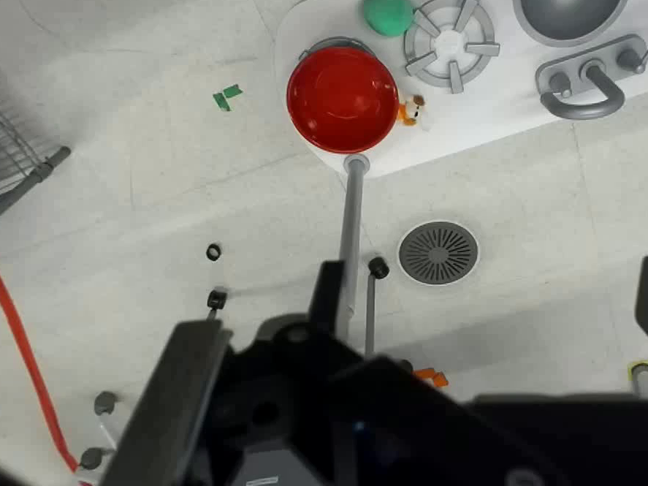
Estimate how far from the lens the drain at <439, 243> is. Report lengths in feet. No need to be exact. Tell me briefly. Roughly 5 feet from the viewpoint.
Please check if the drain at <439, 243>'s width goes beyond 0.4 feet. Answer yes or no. Yes
